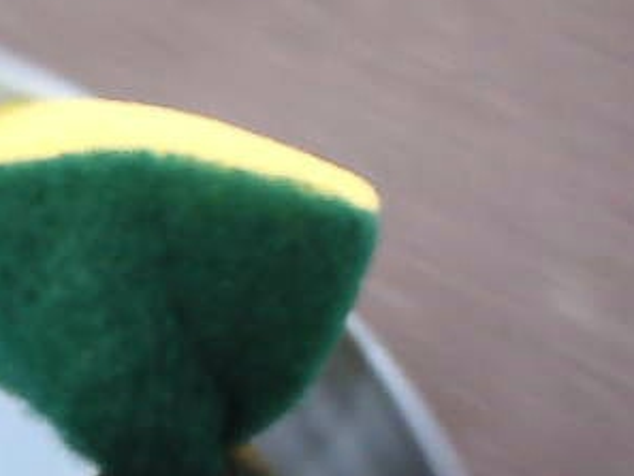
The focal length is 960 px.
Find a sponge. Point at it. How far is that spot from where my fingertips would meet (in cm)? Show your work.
Where the fingertips would meet: at (182, 456), depth: about 13.4 cm
Sponge: at (146, 267), depth: about 10.5 cm
Forward = object depth - fingertip depth = 10.5 - 13.4 = -2.9 cm
Right of the fingertips: about -0.4 cm
Down from the fingertips: about -2.6 cm
Total distance = sqrt(forward^2 + right^2 + down^2) = sqrt((-2.9)^2 + (-0.4)^2 + (-2.6)^2) = 3.9 cm
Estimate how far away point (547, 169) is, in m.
0.425
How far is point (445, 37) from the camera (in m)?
0.469
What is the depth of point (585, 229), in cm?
40.8
